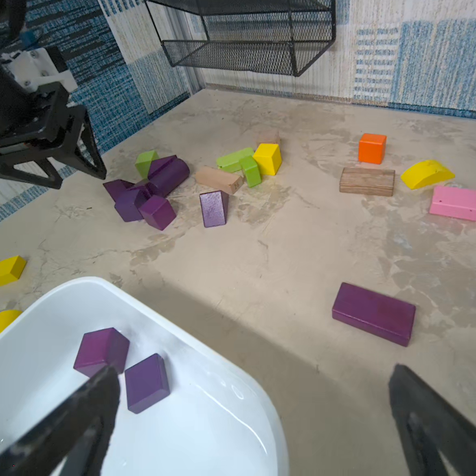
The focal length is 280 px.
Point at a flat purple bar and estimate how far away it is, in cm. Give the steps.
Location: (372, 313)
Edge pixels: (368, 332), (381, 294)
Apparent size = sqrt((381 - 368)**2 + (332 - 294)**2) = 40 px
Actual size ~ 3.1 cm
Depth = focal length * actual size / apparent size = 280 * 3.1 / 40 = 21.7 cm
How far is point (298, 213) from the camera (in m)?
0.337
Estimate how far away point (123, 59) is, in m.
0.613
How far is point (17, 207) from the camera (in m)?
0.556
